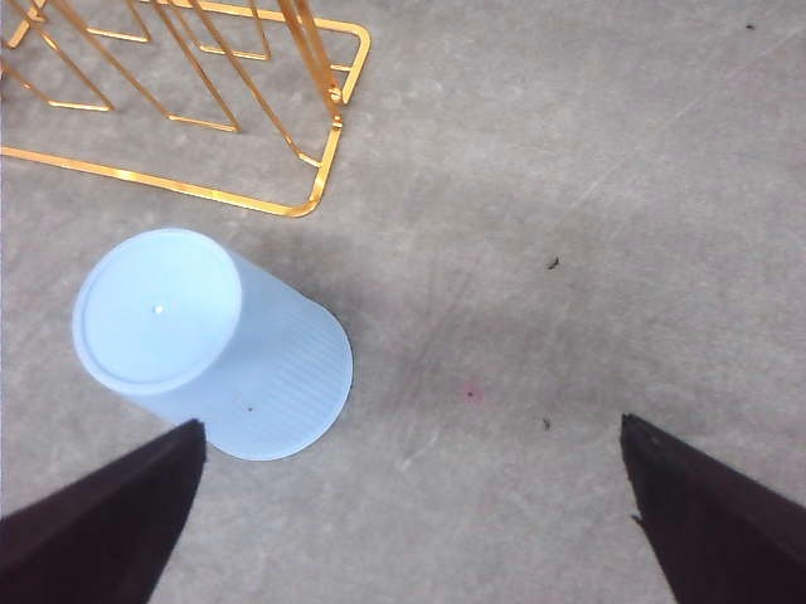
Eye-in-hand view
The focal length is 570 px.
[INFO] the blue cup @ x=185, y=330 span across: 6 centimetres
